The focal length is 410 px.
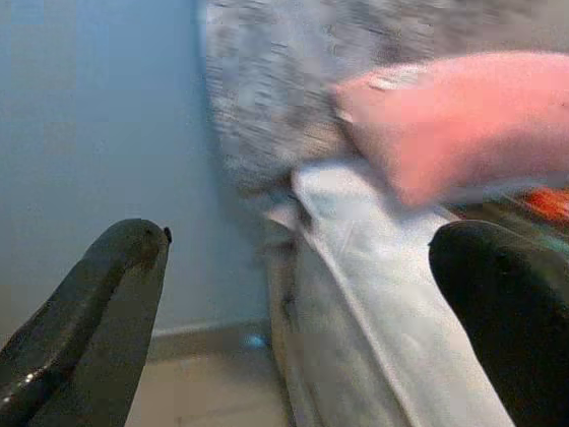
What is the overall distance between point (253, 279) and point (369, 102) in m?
0.54

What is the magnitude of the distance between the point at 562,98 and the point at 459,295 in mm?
496

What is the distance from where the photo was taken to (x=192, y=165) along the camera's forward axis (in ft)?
2.69

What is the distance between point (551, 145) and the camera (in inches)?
18.95

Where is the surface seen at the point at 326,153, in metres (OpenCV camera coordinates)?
(0.063, -0.091, 0.624)

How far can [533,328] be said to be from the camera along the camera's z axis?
72 mm

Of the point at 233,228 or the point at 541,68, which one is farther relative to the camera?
the point at 233,228

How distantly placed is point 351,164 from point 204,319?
57.9cm

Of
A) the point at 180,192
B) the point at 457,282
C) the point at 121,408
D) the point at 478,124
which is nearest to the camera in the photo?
the point at 121,408

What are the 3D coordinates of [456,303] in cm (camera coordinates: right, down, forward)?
(4.0, 2.1, 9.7)

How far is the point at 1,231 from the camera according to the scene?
815 mm

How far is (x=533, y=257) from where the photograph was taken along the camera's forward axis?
7.7 cm

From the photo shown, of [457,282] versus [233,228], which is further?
[233,228]

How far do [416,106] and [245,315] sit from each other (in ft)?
2.24

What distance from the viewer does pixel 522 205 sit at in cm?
45.6

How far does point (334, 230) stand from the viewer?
52.2cm

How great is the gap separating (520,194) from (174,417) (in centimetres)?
80.2

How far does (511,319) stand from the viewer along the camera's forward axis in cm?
7.8

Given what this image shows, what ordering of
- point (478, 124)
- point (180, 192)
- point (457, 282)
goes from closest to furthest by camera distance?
1. point (457, 282)
2. point (478, 124)
3. point (180, 192)

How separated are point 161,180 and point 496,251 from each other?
800 mm

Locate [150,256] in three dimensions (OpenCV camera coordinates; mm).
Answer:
(-29, 10, 90)

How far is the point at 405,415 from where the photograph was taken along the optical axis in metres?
0.32

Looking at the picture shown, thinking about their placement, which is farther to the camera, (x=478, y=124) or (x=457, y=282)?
(x=478, y=124)
